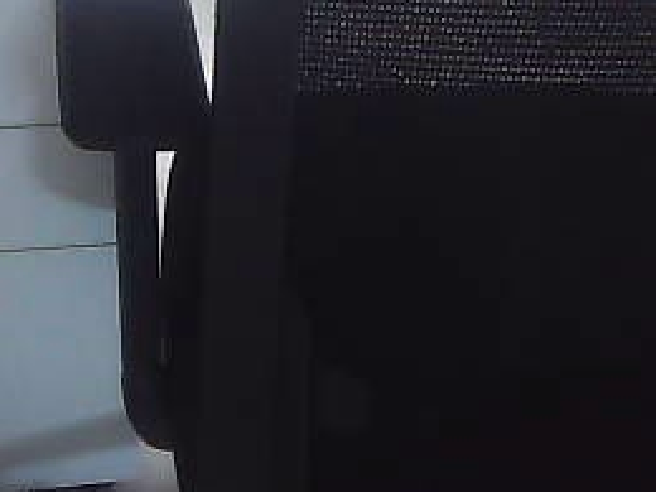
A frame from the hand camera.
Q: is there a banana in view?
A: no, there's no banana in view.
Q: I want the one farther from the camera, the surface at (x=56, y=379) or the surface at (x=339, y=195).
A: The surface at (x=56, y=379)
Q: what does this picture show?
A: it's a close view of a black office chair with a mesh panel and an armrest, in front of a pale surface with thin dark lines.
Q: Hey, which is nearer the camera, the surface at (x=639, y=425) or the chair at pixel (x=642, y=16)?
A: The chair at pixel (x=642, y=16)
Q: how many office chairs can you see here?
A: there's one office chair.
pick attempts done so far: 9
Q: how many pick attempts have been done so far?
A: 9 pick attempts have been done so far.
